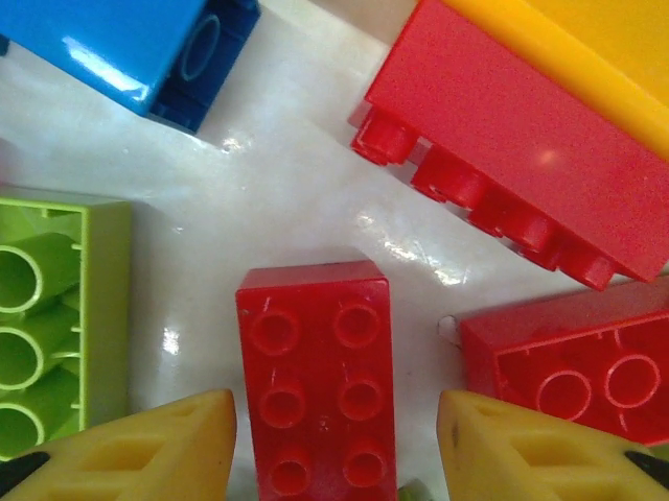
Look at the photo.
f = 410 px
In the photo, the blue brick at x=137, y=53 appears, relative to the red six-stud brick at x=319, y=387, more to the left.
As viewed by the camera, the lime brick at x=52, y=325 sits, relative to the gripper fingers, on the left.
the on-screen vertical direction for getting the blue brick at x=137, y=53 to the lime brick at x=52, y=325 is down
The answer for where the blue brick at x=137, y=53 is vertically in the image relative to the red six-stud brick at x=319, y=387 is up.
